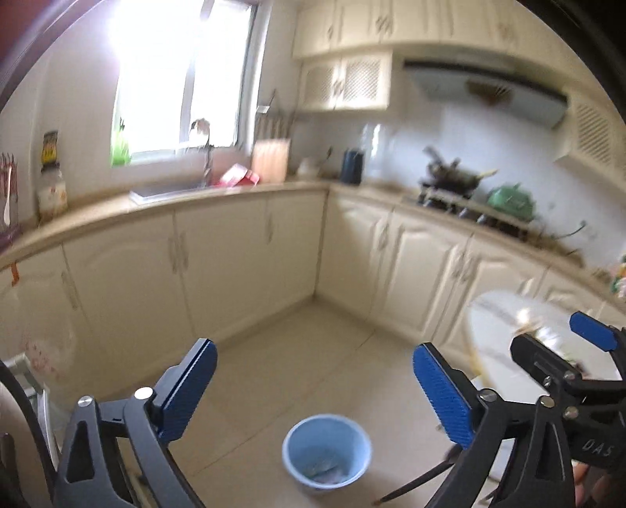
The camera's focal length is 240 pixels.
what is distance of the point at (244, 397) to the camera
Give it in mm. Number only.
993

I need to know which is nearer the camera, the point at (232, 382) or the point at (173, 233).
point at (173, 233)

How far is the point at (450, 147) beyond the point at (100, 265) as seen from the camera, in mm? Number only.
692

Estimate the distance from the camera to the point at (444, 267). Give it in mm. Number only.
1097

Depth estimate for the point at (268, 192), please. Give it in mm. Number only.
1104

How far is the point at (244, 397) away from the point at (100, 265), in mm? Number only.
796

Please compute the straight-line distance between the point at (444, 267) and the point at (173, 233). Give it in mm. Number only.
1174

What's the distance between the point at (232, 382) and the point at (450, 147), in mm? Number only.
1862

